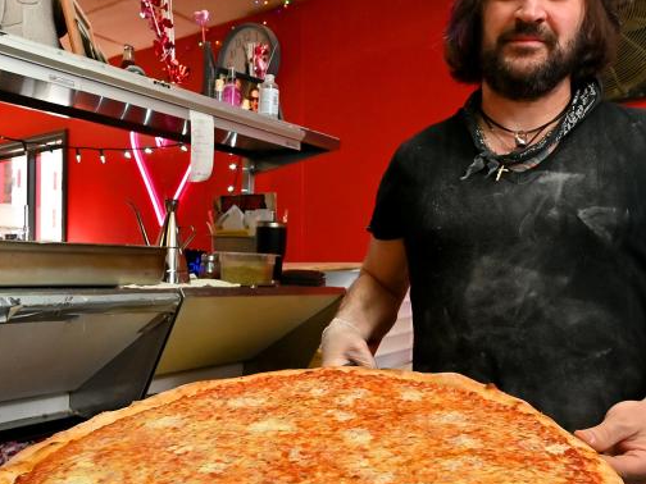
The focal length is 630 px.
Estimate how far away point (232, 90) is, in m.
2.404
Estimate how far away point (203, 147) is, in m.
1.973
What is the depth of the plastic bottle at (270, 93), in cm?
245.1
